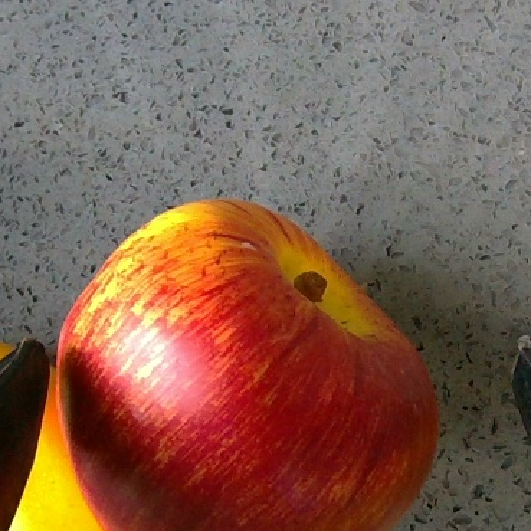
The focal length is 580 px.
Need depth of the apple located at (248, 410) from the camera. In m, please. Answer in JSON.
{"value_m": 0.079}
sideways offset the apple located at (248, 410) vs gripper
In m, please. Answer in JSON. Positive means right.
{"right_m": -0.005}
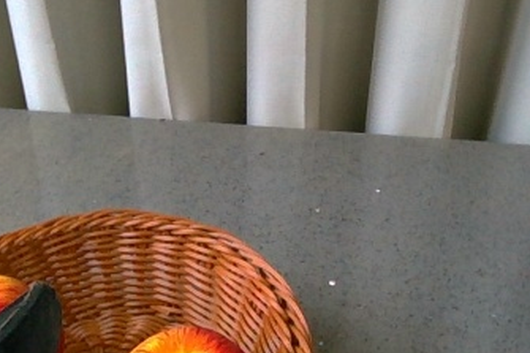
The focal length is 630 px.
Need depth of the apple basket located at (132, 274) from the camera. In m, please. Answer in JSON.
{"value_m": 0.417}
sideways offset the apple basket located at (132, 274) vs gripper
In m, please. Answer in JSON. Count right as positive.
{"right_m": -0.087}
